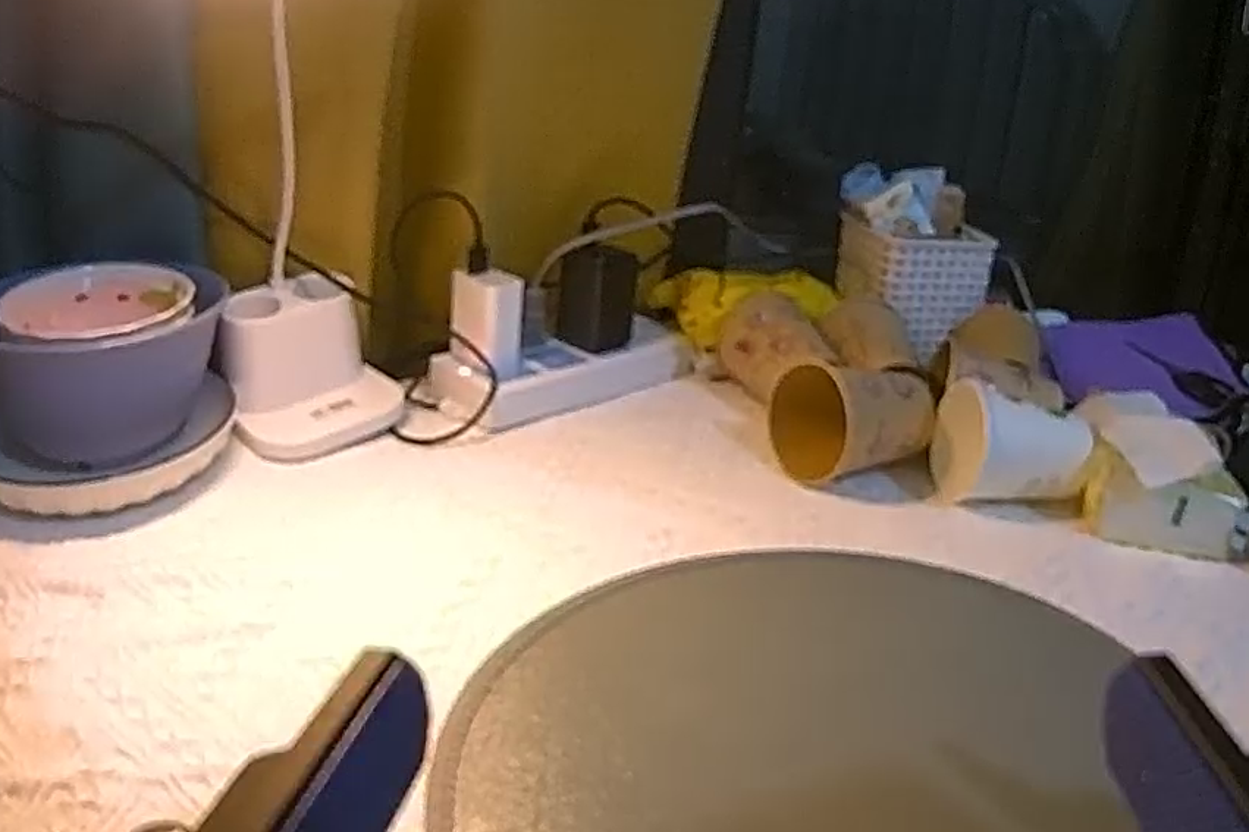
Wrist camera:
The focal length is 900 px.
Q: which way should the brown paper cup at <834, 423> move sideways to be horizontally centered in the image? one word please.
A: left
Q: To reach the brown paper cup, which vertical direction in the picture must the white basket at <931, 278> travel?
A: down
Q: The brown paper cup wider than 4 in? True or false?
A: False
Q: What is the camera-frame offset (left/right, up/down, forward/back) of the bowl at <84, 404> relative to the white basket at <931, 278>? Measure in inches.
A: left: 18.1, then down: 4.0, then back: 12.4
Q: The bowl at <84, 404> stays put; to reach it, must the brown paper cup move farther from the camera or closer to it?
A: closer
